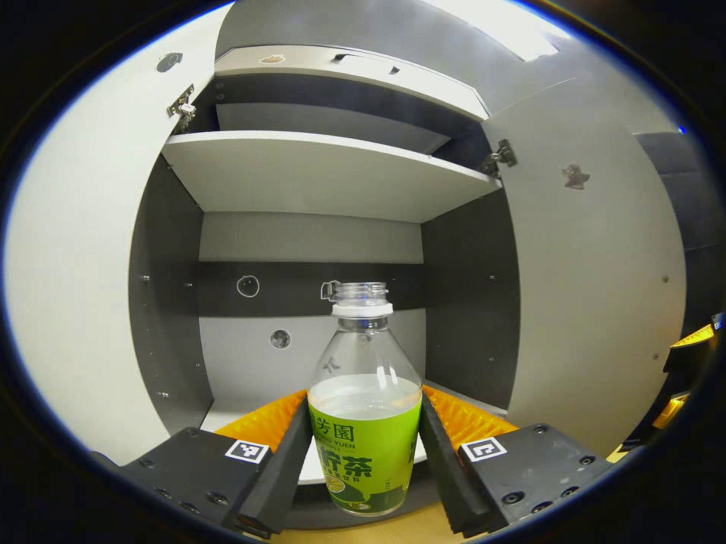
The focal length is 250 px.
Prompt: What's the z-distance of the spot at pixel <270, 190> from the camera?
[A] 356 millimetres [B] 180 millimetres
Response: A

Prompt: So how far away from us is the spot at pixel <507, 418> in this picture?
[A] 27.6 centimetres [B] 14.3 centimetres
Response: A

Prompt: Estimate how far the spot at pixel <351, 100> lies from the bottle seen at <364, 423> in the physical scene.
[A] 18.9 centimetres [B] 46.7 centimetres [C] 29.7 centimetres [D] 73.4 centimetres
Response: B

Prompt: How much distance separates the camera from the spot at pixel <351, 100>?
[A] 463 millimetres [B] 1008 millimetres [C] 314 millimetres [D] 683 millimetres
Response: C

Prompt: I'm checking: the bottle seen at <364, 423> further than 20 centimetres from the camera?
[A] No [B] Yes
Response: A

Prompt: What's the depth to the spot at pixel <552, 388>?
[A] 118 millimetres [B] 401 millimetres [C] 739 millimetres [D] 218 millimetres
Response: D

